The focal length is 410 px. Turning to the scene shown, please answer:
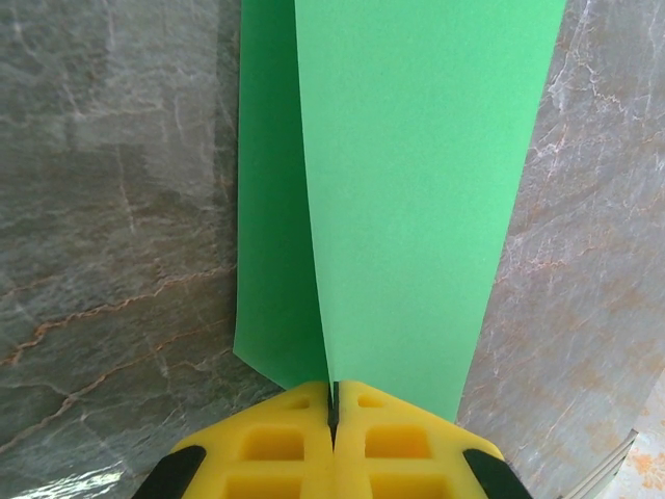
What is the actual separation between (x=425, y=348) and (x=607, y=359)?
25.6 cm

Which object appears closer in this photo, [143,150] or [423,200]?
[143,150]

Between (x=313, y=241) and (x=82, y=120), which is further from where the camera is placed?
(x=313, y=241)

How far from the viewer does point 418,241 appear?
0.384ft

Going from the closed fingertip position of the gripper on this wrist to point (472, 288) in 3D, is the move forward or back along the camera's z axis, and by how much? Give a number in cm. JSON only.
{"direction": "forward", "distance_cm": 5.2}

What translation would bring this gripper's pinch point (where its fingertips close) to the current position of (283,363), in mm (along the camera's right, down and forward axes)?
(-12, -6, 10)

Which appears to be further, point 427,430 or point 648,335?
point 648,335

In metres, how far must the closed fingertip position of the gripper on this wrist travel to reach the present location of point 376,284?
0.034

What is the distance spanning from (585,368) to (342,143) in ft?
0.933

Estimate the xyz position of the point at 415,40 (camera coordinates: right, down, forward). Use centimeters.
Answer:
(2.0, -4.7, 9.1)

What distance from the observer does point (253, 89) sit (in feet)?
0.244

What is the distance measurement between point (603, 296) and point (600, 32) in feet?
0.550

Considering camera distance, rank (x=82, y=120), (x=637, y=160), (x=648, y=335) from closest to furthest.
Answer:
(x=82, y=120)
(x=637, y=160)
(x=648, y=335)

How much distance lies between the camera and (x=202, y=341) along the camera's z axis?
89mm

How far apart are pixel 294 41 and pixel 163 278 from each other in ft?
0.167

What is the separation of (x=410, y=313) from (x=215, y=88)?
87 millimetres

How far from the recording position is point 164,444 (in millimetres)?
93

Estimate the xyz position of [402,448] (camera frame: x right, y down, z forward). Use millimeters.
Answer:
(13, 35, 72)

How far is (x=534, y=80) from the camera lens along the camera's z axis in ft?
0.401

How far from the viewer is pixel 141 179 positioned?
0.228 ft

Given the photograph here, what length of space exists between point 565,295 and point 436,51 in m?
0.164

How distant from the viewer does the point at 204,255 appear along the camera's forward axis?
0.081 metres

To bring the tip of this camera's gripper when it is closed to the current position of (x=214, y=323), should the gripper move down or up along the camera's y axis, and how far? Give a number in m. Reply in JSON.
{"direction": "up", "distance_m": 0.019}

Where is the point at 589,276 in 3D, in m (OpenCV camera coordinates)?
(0.141, 0.014, 0.219)

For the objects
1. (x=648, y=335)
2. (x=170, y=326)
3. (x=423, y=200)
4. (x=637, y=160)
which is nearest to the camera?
(x=170, y=326)

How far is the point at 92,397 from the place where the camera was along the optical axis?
7.9 cm

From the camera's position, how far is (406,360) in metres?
0.136
